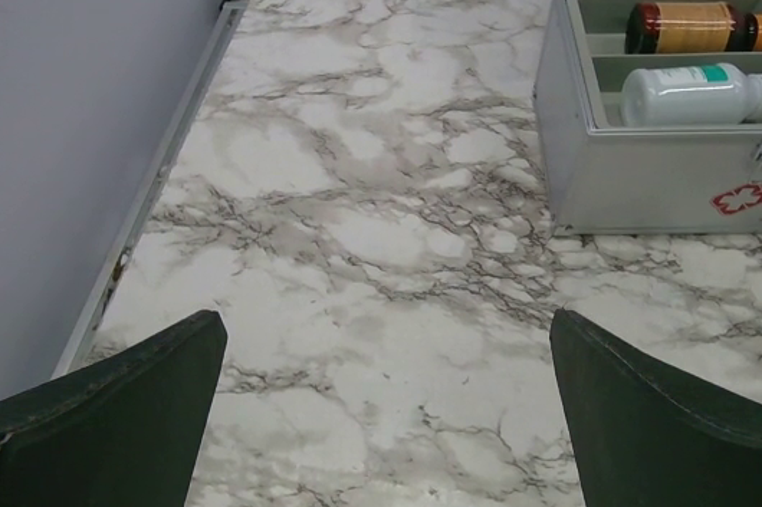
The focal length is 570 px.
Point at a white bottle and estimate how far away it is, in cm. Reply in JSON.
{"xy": [710, 94], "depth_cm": 35.6}
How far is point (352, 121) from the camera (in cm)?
51.6
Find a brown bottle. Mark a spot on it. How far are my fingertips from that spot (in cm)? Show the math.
Where the fingertips would meet: pixel (387, 322), depth ~ 14.9 cm
Brown bottle: pixel (662, 28), depth ~ 39.1 cm
Ahead = object depth - fingertip depth = 39.1 - 14.9 = 24.2 cm
Right of the fingertips ~ 18.1 cm
Down from the fingertips ~ -17.5 cm
Distance = sqrt(ahead**2 + right**2 + down**2) = sqrt(24.2**2 + 18.1**2 + (-17.5)**2) = 34.9 cm
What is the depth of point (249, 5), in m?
0.609
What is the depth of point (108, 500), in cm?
9.2
